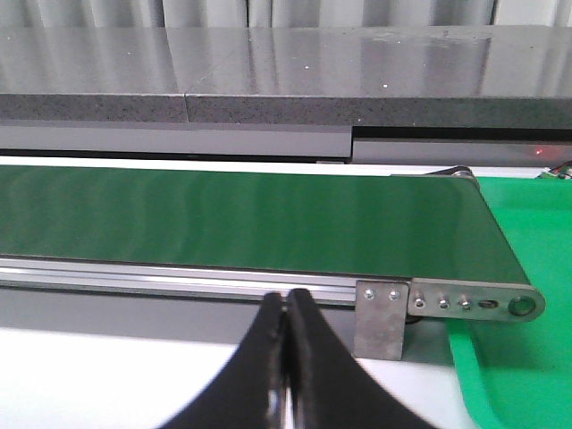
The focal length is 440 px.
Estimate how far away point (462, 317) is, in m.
0.283
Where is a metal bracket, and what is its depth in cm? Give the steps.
Pixel: (380, 299)
Endpoints: (355, 319), (405, 321)
Span in the image = sqrt((405 - 355)^2 + (321 - 319)^2) = 50 px
Physical span: about 3.2 cm
Depth = focal length * physical span / span in the image = 440 * 3.2 / 50 = 28.2 cm
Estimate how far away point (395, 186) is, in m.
0.395
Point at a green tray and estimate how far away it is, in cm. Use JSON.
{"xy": [515, 365], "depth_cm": 30.2}
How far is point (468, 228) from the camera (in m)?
0.333
